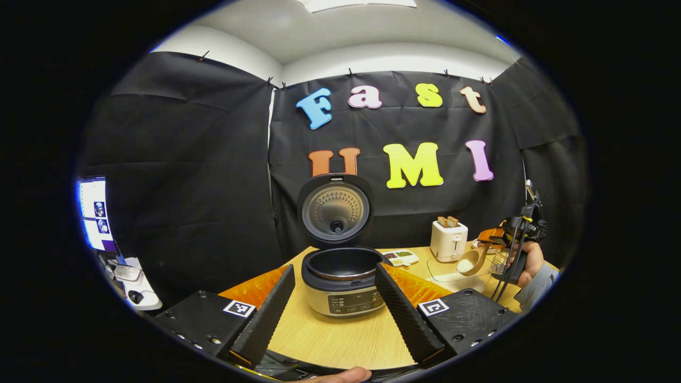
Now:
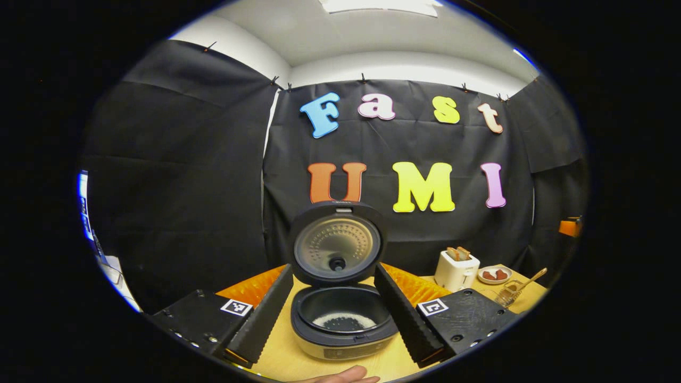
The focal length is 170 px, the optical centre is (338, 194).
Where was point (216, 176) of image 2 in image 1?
[228, 170]
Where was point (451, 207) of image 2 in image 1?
[440, 182]
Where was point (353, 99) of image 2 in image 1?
[343, 92]
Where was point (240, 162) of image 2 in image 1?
[247, 156]
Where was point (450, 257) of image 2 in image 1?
[440, 225]
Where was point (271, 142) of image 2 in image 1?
[273, 136]
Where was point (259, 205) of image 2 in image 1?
[268, 192]
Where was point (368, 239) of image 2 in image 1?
[359, 202]
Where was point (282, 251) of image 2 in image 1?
[292, 233]
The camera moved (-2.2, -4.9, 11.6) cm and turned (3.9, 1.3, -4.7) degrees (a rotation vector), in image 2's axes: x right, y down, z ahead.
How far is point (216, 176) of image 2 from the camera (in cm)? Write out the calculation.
In image 1: (228, 170)
Lens distortion: too large to triangulate
Depth by eye ≈ 67.1 cm
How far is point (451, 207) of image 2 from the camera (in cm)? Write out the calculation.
In image 1: (440, 182)
Lens distortion: too large to triangulate
Depth by eye ≈ 72.6 cm
